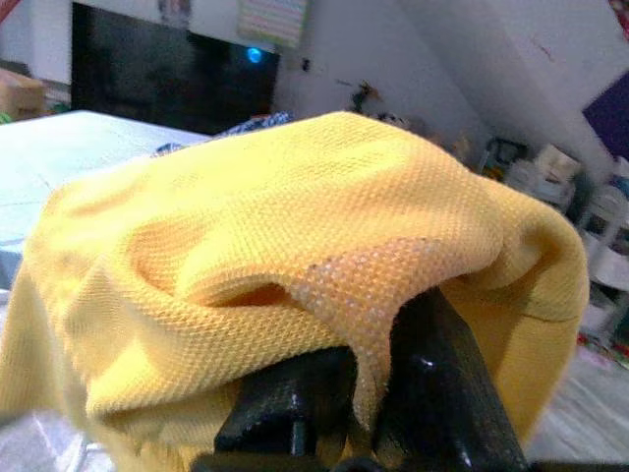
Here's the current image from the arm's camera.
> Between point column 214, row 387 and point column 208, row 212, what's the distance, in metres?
0.029 m
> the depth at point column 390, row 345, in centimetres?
6.2 cm
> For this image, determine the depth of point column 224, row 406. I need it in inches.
2.8 in
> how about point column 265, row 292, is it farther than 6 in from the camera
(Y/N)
N
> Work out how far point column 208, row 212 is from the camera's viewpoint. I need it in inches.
2.8 in
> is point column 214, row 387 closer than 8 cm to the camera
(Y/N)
Y
